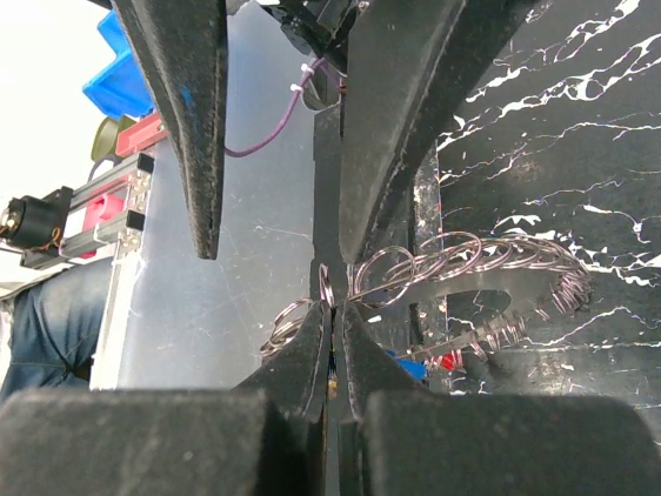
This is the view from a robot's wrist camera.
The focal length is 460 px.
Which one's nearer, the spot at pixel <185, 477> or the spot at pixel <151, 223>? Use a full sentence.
Of the spot at pixel <185, 477> and the spot at pixel <151, 223>, the camera is closer to the spot at pixel <185, 477>.
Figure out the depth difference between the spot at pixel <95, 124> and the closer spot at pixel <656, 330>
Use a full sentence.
The depth of the spot at pixel <95, 124> exceeds that of the spot at pixel <656, 330> by 2.166 m.
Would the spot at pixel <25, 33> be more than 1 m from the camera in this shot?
Yes.
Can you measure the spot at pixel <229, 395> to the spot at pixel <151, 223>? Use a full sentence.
The spot at pixel <229, 395> and the spot at pixel <151, 223> sit about 0.787 m from each other.
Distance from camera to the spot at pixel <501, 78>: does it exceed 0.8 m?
No.
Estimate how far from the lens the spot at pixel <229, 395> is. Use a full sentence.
The spot at pixel <229, 395> is at a depth of 0.033 m.
